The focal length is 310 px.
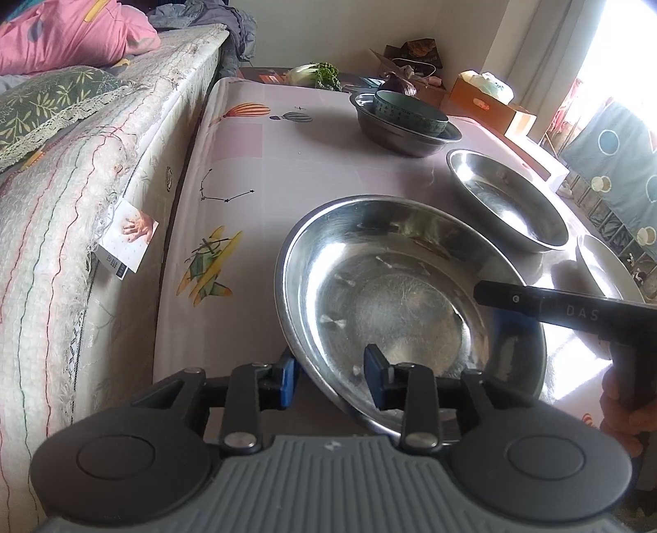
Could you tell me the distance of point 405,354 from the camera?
0.568 feet

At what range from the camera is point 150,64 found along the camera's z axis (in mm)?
383

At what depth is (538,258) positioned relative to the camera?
0.310m

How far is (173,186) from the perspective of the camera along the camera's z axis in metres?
0.482

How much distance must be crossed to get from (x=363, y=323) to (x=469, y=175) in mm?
311

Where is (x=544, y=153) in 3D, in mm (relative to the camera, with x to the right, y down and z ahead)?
(938, -555, 1029)

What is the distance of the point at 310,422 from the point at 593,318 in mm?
167

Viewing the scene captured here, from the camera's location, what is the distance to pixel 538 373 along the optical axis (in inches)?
5.66

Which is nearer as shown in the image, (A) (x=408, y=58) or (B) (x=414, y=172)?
(B) (x=414, y=172)

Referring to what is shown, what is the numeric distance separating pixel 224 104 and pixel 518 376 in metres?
0.512

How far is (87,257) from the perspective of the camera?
0.141 m

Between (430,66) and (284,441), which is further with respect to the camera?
(430,66)

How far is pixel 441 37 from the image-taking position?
1.373 meters

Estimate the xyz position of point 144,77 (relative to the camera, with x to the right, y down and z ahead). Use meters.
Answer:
(-0.263, -0.284, 0.301)

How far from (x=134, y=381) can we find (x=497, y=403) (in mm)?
272

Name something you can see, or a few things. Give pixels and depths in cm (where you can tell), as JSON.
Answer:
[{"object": "table", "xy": [263, 164], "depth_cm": 29.8}, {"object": "large steel plate", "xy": [403, 295], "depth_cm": 19.9}, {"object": "white dish", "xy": [604, 263]}]

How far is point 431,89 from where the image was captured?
4.670 feet

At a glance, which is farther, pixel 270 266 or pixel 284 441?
pixel 270 266
